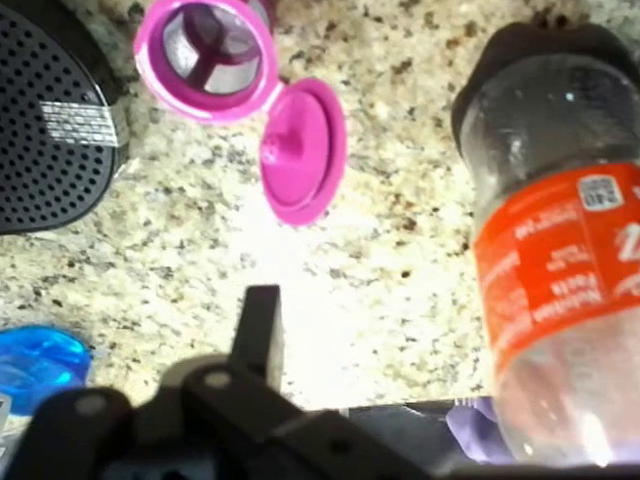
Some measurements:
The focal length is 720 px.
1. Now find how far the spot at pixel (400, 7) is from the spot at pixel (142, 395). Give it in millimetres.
317 mm.
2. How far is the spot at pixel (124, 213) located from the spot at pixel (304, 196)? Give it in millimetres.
167 mm.
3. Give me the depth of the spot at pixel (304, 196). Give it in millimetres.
246 mm.
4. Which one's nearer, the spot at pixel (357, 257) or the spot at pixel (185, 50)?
The spot at pixel (185, 50).
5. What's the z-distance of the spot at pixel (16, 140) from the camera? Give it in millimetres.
311 mm.
